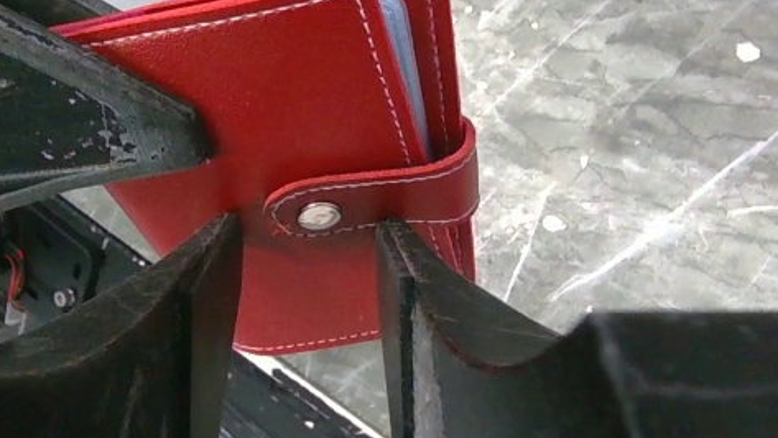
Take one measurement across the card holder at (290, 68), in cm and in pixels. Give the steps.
Real size ≈ 7.8 cm
Opposite edges: (118, 199), (473, 130)
Size in the image = √((473 − 118)² + (199 − 130)²) = 362 px
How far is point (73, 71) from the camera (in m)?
0.115
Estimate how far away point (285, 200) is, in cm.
13.0
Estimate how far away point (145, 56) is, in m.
0.119
